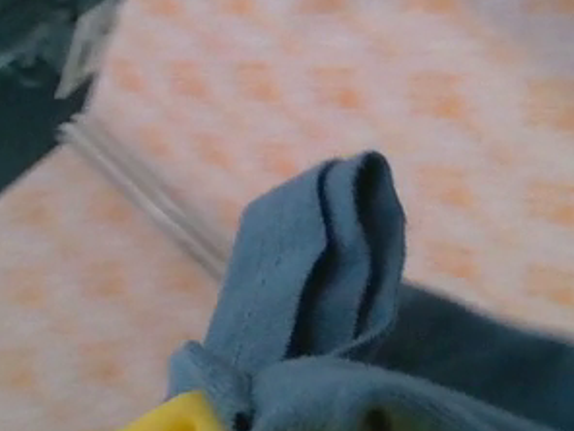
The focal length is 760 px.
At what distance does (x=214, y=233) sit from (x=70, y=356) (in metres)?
0.215

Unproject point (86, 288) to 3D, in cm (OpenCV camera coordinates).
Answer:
(-23.3, 8.3, 88.2)

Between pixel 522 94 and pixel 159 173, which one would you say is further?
pixel 159 173

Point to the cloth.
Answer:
(322,270)

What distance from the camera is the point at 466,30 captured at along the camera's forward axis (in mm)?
530

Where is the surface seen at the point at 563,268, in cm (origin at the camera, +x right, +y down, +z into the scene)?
(22.6, 4.2, 63.5)

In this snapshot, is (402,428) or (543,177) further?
(543,177)

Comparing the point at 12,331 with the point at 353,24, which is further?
the point at 12,331

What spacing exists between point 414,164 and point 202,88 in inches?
9.23

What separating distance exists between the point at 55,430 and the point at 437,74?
0.550 metres

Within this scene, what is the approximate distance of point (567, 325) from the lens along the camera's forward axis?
0.680 m

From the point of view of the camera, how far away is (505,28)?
511mm

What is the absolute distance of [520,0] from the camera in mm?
490

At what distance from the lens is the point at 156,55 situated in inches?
30.11

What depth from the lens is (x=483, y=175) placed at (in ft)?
2.021

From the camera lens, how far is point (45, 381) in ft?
2.738

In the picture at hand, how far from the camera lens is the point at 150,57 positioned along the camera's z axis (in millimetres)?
772

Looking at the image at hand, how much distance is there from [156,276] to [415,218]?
1.152ft
